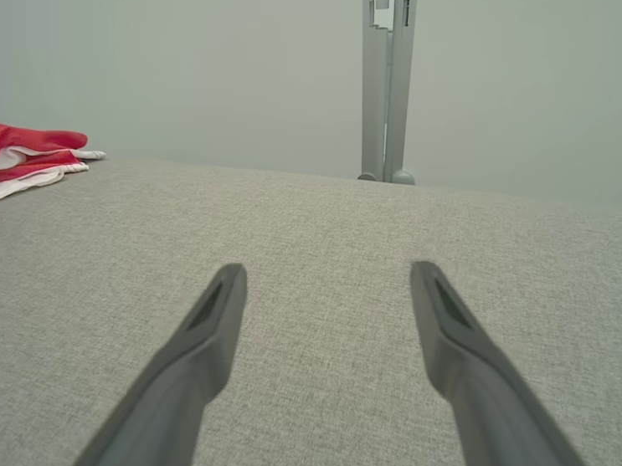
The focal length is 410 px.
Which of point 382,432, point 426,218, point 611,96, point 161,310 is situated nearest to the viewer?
point 382,432

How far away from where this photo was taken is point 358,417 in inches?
7.12

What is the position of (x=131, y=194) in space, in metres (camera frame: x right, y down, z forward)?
(-0.166, -0.035, 0.381)

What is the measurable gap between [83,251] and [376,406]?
0.237 meters

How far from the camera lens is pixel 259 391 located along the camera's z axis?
0.196 meters

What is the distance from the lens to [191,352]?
8.0cm

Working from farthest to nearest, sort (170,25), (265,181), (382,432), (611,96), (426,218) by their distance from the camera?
(170,25) → (611,96) → (265,181) → (426,218) → (382,432)

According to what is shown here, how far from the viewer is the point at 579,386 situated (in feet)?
0.624

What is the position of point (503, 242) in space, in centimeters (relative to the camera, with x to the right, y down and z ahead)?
(13.6, 0.7, 28.8)

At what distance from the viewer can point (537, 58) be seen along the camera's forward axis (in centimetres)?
52.6

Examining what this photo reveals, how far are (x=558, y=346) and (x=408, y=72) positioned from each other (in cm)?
47.2

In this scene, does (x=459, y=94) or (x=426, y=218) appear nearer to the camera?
(x=426, y=218)

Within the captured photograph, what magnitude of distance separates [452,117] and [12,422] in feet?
1.962

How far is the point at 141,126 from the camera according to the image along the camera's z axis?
0.756 meters

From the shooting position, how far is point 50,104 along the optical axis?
2.604 ft

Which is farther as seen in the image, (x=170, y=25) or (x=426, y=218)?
(x=170, y=25)

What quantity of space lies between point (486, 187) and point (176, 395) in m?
0.651

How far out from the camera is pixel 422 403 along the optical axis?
186 millimetres

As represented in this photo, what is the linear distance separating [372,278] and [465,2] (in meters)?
0.439

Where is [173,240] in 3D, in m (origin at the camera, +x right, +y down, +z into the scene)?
(-0.102, 0.006, 0.306)

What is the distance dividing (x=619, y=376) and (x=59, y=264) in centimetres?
34.3

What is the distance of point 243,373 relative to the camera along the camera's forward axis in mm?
205
